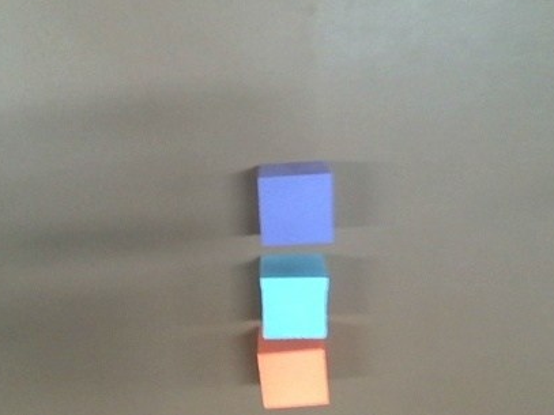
Which way does the purple block at x=296, y=204 have to go in the picture to reach the blue block at x=296, y=297? Up or down?
down
Looking at the picture, is the blue block at x=296, y=297 down or up from the orange block at x=293, y=374? Just say which.
up
Based on the photo, is the orange block at x=293, y=374 narrow enough to grip with fingers that open to 3 centimeters?
no
